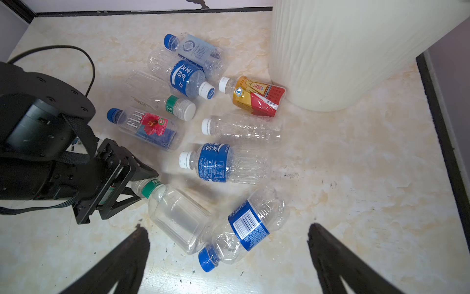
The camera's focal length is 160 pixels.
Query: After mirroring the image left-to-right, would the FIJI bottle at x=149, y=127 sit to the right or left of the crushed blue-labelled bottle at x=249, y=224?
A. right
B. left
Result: A. right
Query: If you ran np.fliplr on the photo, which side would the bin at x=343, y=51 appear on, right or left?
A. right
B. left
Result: B. left
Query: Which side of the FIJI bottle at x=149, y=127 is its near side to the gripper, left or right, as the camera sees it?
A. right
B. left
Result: A. right
